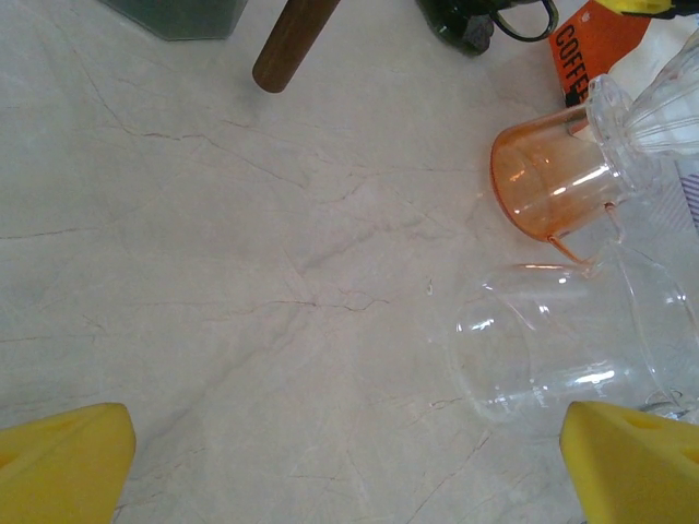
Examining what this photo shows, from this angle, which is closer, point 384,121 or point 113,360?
point 113,360

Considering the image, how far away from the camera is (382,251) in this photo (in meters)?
0.264

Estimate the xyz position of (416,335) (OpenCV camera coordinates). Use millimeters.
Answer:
(45, 44, 261)

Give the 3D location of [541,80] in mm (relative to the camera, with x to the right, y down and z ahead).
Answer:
(218, -202, 469)

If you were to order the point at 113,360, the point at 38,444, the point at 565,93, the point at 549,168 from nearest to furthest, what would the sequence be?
the point at 38,444 → the point at 113,360 → the point at 549,168 → the point at 565,93

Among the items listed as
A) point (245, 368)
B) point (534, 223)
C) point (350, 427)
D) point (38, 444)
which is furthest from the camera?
point (534, 223)

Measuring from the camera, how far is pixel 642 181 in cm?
28.9

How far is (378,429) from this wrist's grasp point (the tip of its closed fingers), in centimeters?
14.6

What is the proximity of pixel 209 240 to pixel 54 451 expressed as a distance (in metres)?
0.141

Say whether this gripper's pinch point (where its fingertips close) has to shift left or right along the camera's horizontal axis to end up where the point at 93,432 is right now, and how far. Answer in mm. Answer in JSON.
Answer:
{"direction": "left", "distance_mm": 48}

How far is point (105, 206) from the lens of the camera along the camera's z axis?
7.12 inches

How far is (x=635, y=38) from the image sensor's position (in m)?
0.419

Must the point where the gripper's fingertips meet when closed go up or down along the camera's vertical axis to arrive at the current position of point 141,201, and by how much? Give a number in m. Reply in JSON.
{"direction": "up", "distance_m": 0.063}

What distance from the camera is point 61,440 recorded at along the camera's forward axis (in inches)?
2.83

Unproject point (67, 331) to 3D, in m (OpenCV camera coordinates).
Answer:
(-0.105, 0.026, 0.161)

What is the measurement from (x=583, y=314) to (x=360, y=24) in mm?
263

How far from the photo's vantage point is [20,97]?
17.4cm

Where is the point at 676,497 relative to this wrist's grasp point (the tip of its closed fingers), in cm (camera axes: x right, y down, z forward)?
(4.8, -0.1, -3.0)

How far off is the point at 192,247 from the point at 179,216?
0.051ft

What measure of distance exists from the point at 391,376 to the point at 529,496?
0.444 feet

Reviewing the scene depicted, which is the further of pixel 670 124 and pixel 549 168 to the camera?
pixel 549 168

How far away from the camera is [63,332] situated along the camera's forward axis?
0.526 feet

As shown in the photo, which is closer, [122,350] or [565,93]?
[122,350]

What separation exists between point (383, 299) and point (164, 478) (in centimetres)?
14.3

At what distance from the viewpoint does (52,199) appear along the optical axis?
170mm

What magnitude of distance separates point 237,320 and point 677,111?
0.915 feet

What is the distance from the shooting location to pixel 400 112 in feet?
1.022
